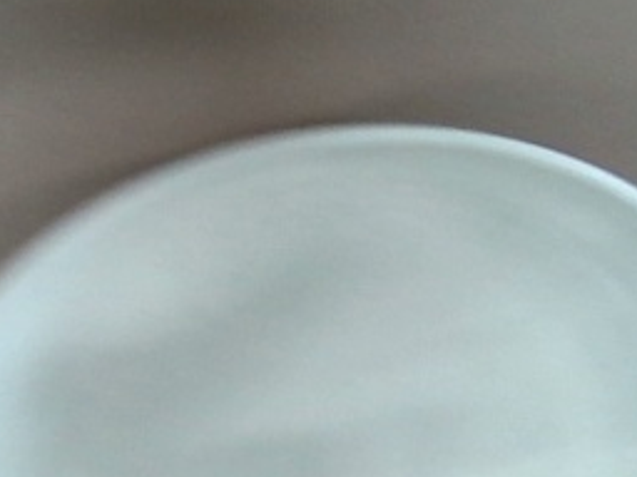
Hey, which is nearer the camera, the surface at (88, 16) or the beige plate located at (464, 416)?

The surface at (88, 16).

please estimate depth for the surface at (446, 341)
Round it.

21 centimetres.

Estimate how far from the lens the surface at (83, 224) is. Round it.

17 centimetres.

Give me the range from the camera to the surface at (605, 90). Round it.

20 centimetres.

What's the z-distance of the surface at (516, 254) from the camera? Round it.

20 centimetres.

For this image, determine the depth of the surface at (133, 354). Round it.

20 centimetres.

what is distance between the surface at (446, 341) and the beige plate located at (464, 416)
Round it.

2 centimetres.

